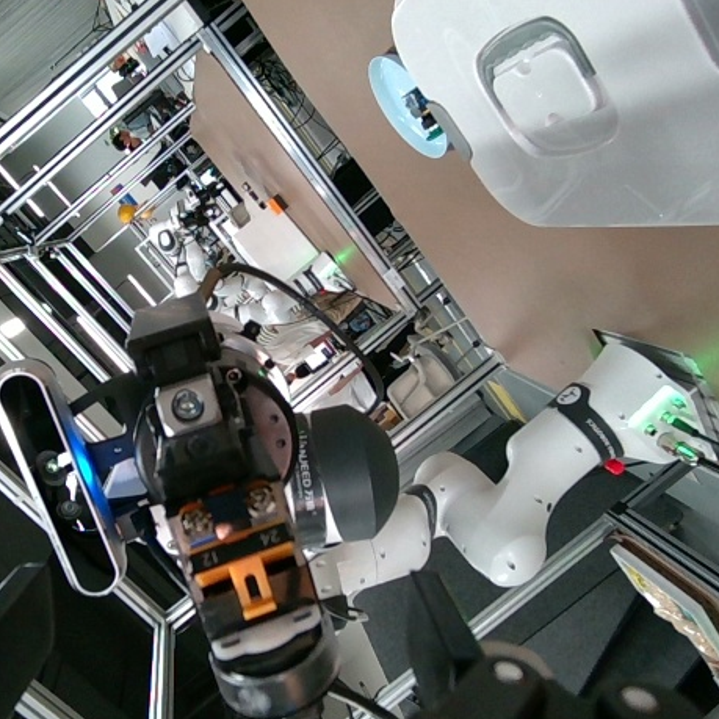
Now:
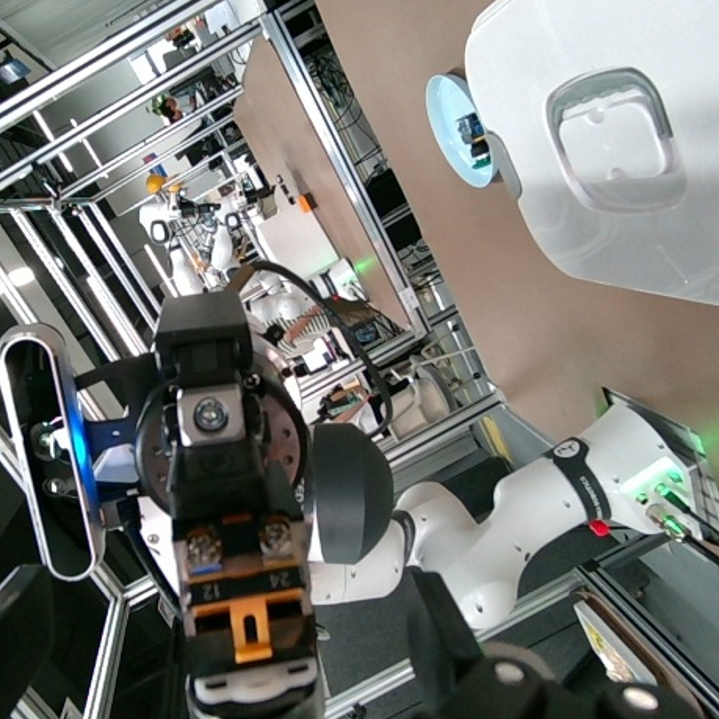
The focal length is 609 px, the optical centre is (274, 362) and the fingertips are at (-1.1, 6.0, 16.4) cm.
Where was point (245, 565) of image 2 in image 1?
[237, 530]
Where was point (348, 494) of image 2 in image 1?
[353, 470]
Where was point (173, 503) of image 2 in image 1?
[161, 486]
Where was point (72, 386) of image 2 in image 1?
[68, 412]
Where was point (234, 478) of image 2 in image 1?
[214, 455]
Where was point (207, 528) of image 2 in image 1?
[196, 503]
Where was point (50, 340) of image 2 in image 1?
[39, 372]
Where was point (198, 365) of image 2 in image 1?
[170, 364]
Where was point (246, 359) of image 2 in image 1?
[214, 350]
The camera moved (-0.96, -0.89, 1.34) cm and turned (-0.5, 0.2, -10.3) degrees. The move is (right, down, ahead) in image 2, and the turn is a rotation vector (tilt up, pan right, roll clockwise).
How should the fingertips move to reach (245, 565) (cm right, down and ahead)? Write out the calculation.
Same point in image 1: (237, 530)
Lens distortion: small
Without the rotation = (237, 530) rotated by (0.5, -0.2, 10.3) degrees = (206, 515)
Disparity in y = 515 - 565 = -50 px
Pixels from centre = 515 - 362 = 153 px
Depth = (focal length * move down - pixels from centre * move ahead) / disparity = (609 * (-0.89) - 153 * 1.34) / (-50) = (-542.01 - 205.02) / (-50) = -747.03 / (-50) = 14.9 cm
Right of the camera = (x - centre x) * depth / focal length = (245 - 274) * 14.9 / 609 = -0.7 cm
Down from the camera = (y - centre y) * depth / focal length = (565 - 362) * 14.9 / 609 = 5.0 cm
Offset = (right, down, depth) - fingertips = (-0.7, 5.0, 14.9) - (-1.1, 6.0, 16.4) = (0.4, -1.0, -1.5) cm
Between the fingers? maybe
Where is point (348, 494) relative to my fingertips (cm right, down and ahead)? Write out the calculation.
Same point in image 1: (353, 470)
Lens distortion: small
Without the rotation = (353, 470) rotated by (0.5, -0.2, 10.3) degrees = (331, 477)
Disparity in x = 331 - 348 = -17 px
Pixels from centre = 331 - 274 = 57 px
Depth = (focal length * move right - pixels from centre * move ahead) / disparity = (609 * (-0.96) - 57 * 1.34) / (-17) = (-584.64 - 76.38) / (-17) = -661.02 / (-17) = 38.9 cm
Right of the camera = (x - centre x) * depth / focal length = (348 - 274) * 38.9 / 609 = 4.7 cm
Down from the camera = (y - centre y) * depth / focal length = (494 - 362) * 38.9 / 609 = 8.4 cm
Offset = (right, down, depth) - fingertips = (4.7, 8.4, 38.9) - (-1.1, 6.0, 16.4) = (5.8, 2.4, 22.5) cm
Between the fingers? no
